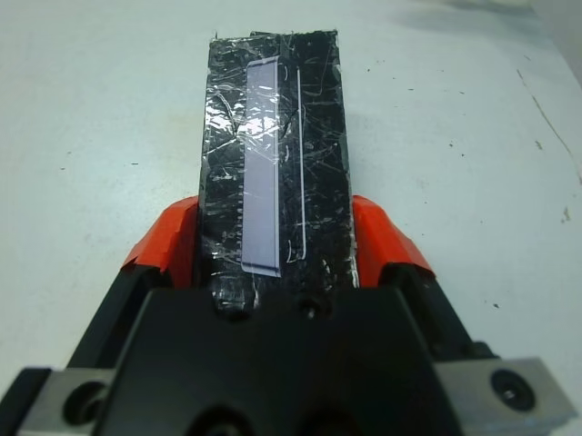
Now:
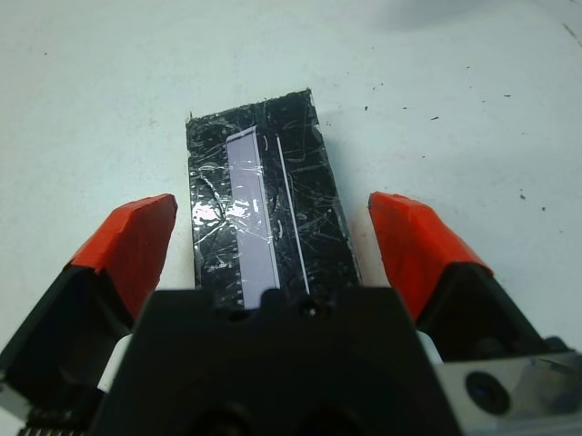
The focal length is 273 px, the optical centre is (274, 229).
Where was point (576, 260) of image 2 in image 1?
[461, 175]
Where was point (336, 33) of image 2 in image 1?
[364, 23]
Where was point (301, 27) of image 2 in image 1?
[343, 13]
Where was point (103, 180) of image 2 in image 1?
[178, 45]
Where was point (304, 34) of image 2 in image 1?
[343, 17]
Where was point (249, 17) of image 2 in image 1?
out of view
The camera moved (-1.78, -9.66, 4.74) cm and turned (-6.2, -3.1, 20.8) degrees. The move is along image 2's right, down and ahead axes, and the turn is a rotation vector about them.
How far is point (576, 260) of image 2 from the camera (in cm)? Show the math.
Same point in image 1: (461, 175)
Lens distortion: too large to triangulate
Estimated depth: about 9.8 cm
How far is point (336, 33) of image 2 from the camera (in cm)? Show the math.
Same point in image 1: (364, 23)
Lens distortion: small
Corrected for the turn = (364, 23) rotated by (6.2, 3.1, -20.8) degrees = (296, -55)
Disparity in y = -55 - 33 = -88 px
Pixels from centre = -55 - 229 = -284 px
Depth = (focal length * move down - pixels from centre * move ahead) / disparity = (273 * (-9.66) - (-284) * 4.74) / (-88) = (-2637.18 - (-1346.16)) / (-88) = -1291.02 / (-88) = 14.7 cm
